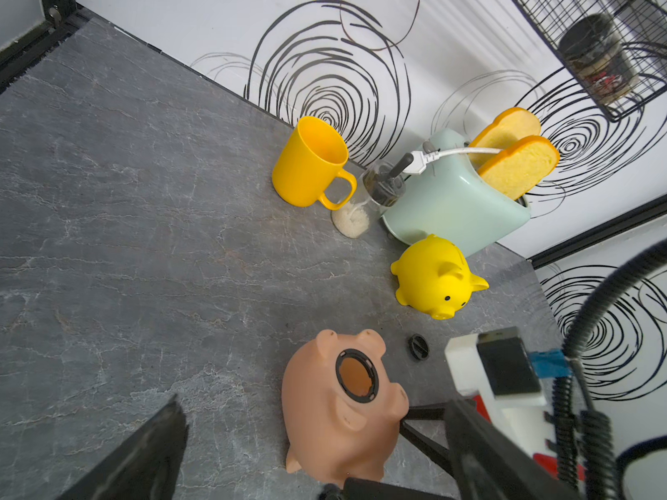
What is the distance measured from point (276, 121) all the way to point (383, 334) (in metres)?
0.390

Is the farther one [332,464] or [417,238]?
[417,238]

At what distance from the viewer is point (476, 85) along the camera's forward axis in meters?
0.525

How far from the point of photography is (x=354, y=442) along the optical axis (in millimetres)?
222

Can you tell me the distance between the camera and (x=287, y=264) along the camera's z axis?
0.375 m

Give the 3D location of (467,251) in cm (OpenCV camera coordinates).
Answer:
(25.4, 0.4, 55.7)

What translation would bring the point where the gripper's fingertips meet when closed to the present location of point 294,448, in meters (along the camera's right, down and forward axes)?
(-0.028, 0.110, 0.146)

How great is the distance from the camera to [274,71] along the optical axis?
1.629 ft

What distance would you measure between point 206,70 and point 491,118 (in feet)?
1.779

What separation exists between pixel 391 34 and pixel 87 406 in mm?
586

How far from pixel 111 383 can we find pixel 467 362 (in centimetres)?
27.5

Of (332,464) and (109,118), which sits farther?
(109,118)

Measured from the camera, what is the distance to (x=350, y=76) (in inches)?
20.05

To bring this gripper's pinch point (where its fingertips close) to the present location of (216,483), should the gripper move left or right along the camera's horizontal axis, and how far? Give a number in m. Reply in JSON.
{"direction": "left", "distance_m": 0.093}

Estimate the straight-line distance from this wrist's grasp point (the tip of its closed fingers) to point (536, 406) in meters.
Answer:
0.155

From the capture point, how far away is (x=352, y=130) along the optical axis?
0.584 meters

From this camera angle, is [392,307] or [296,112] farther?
[296,112]

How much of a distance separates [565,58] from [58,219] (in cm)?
54.7

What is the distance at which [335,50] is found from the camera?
0.477 meters

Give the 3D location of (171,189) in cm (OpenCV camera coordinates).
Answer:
(-19.8, -6.9, 32.9)

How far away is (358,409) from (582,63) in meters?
0.407

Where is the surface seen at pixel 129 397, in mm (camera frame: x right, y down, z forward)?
(-172, 116, 222)

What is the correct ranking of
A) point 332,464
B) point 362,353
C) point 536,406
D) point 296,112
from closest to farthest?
point 536,406
point 332,464
point 362,353
point 296,112

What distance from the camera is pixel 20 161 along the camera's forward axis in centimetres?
25.3

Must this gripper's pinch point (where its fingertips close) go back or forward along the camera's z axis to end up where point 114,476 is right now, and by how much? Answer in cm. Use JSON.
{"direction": "back", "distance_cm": 3.5}

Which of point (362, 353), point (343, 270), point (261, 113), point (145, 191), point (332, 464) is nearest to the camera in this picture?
point (332, 464)

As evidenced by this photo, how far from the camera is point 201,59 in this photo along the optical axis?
1.554 feet
